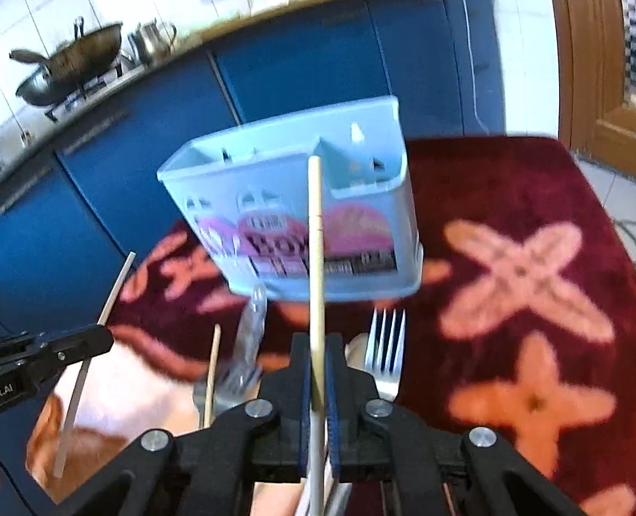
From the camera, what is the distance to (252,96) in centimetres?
68.6

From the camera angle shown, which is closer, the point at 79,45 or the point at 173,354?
the point at 173,354

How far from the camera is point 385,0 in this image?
740 mm

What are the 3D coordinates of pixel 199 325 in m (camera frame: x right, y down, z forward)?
(-0.110, 0.063, 0.298)

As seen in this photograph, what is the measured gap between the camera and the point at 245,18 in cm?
56.7

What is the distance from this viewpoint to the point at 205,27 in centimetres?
87.5

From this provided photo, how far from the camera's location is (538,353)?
18.1 cm

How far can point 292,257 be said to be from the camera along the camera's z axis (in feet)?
0.864

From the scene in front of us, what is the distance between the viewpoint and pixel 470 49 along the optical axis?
1013mm

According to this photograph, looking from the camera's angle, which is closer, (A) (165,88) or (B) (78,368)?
(B) (78,368)

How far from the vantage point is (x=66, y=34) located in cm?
66.7

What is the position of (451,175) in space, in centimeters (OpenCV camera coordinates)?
(15.6, -9.6, 36.4)

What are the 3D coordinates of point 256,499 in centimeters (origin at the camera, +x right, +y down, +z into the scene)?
(-3.7, 14.8, 16.6)

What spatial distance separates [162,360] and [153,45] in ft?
3.190

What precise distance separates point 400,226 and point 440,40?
106.2 cm

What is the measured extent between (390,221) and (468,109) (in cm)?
122.0

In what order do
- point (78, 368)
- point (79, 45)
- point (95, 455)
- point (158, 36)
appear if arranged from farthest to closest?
point (158, 36), point (79, 45), point (78, 368), point (95, 455)

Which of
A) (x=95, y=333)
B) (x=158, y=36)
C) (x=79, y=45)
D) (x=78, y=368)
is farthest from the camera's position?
(x=158, y=36)

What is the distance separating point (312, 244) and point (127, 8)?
1205 mm

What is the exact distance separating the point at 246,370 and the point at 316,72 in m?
0.743

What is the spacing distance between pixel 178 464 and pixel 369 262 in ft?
0.681

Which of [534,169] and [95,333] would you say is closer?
[95,333]

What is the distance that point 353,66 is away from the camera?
2.605 feet
